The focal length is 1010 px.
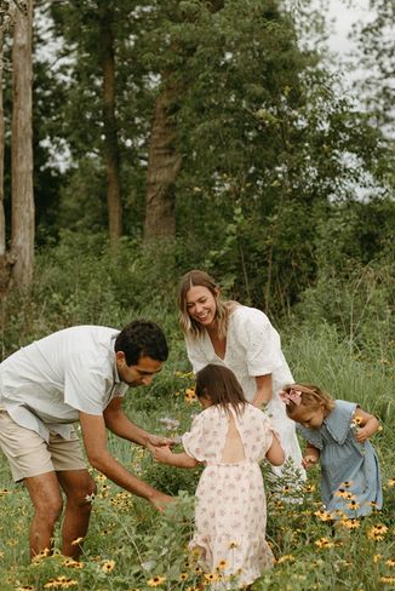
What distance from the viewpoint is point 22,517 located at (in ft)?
18.2

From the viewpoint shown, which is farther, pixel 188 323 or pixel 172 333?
pixel 172 333

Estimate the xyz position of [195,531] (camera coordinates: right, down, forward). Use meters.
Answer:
(-0.01, 1.08, 4.62)

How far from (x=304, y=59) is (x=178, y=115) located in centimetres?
219

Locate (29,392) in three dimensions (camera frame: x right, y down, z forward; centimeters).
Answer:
(-81, 47, 485)

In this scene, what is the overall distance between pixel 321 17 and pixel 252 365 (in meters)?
20.7

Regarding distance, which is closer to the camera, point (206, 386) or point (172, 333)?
point (206, 386)

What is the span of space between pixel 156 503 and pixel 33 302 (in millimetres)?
8172

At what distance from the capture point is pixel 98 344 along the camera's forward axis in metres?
4.61

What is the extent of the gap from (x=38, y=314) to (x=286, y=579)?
826cm

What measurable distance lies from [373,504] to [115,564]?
4.07 feet

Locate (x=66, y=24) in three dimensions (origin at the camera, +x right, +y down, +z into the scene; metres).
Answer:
(-2.69, -5.55, 20.58)

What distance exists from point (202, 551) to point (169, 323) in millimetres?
7044

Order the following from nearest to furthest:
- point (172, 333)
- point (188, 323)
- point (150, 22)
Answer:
1. point (188, 323)
2. point (172, 333)
3. point (150, 22)

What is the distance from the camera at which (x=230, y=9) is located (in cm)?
1343

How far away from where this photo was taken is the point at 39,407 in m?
4.85

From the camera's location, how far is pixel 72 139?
22004 millimetres

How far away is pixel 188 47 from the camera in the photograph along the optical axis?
14.7 m

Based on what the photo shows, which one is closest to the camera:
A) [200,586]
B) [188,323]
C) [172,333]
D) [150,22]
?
[200,586]

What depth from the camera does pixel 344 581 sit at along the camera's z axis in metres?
3.80

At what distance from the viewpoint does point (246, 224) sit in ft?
40.2

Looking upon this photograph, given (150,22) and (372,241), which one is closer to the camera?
(372,241)

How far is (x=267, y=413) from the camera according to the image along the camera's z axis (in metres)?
5.27
